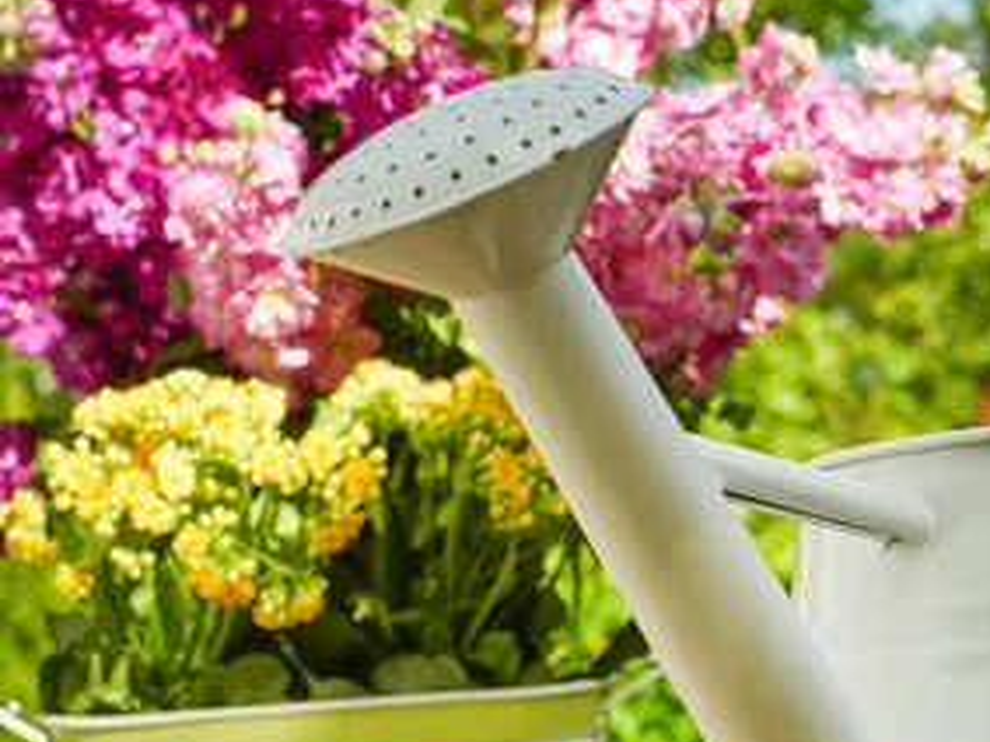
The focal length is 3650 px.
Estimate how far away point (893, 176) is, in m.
1.615
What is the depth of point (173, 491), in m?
1.524
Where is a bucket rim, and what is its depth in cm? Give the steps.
Location: (327, 708)
Edges: (40, 722), (613, 687)
Apparent size = √((613 - 40)² + (722 - 687)²) = 574 px
Physical size ≈ 24.2 cm
Distance = focal length · physical size / apparent size = 3650 · 24.2 / 574 = 153.9 cm
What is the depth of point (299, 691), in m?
1.556
